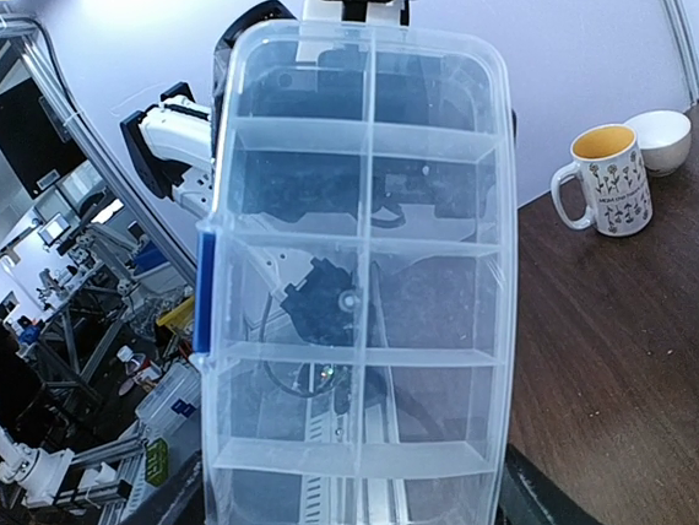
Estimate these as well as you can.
How far are the spot at x=679, y=466 and the spot at x=397, y=65 from each other, in meters?
=> About 0.356 metres
So how much further back is the spot at x=679, y=466 than the spot at x=397, y=65, then, in meters?
=> About 0.142 metres
Find the distance between the spot at x=617, y=505 and the camera. Measure in meters.
=> About 0.242 metres
Say the depth of the spot at x=654, y=153. Measure in meters.
=> About 0.440 metres
What's the distance to the spot at x=432, y=64 from the camera position, in meters?
=> About 0.089 metres
Measure the spot at x=654, y=153 to the spot at x=617, y=505, straight line. Measure in meters.
=> About 0.436 metres
Estimate how far from the lens the spot at x=640, y=108 is. Measure in meters.
=> About 0.598 metres
How far does the camera sit from the spot at x=49, y=356, in meters?
=> About 2.635 metres
